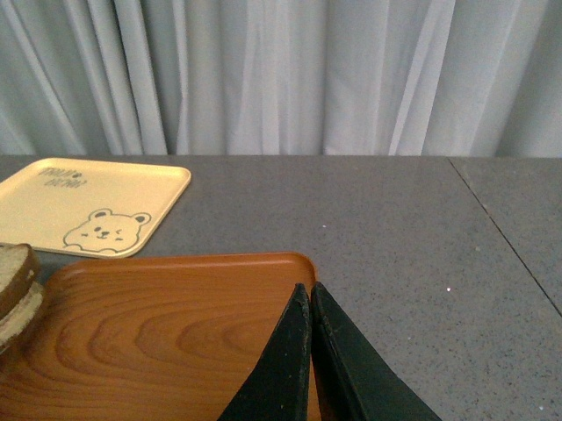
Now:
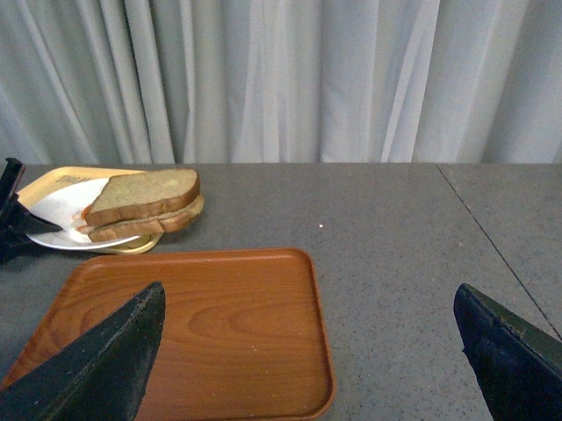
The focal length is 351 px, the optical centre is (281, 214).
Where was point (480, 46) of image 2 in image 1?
[503, 28]
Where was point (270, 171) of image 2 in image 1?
[270, 164]
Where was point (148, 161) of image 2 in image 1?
[139, 152]
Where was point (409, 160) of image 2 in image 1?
[419, 153]
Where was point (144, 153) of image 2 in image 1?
[134, 143]
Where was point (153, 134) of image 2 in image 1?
[143, 124]
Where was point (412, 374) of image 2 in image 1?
[428, 402]
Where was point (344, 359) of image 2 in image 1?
hidden
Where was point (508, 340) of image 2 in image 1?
on the gripper
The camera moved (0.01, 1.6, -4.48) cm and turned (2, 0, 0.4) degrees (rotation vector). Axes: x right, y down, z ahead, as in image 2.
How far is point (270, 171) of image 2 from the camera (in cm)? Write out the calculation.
In image 1: (270, 164)
Lens distortion: small
Corrected for the turn = (270, 164) rotated by (-2, 0, -0.4) degrees = (270, 177)
Shift in y = 177 - 171 = 6 px, too small to triangulate
Estimated depth ≈ 69.2 cm
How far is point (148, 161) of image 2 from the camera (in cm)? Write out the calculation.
In image 1: (139, 152)
Lens distortion: small
Corrected for the turn = (139, 152) rotated by (-2, 0, -0.4) degrees = (139, 166)
Shift in x = 139 - 148 = -9 px, too small to triangulate
Estimated depth ≈ 72.1 cm
